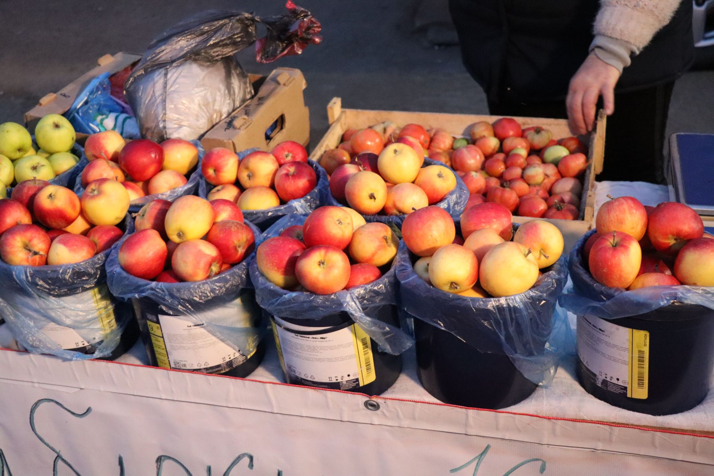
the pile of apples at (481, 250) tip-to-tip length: 0.2 metres
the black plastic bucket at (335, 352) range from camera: 1.3 metres
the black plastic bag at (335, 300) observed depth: 1.2 metres
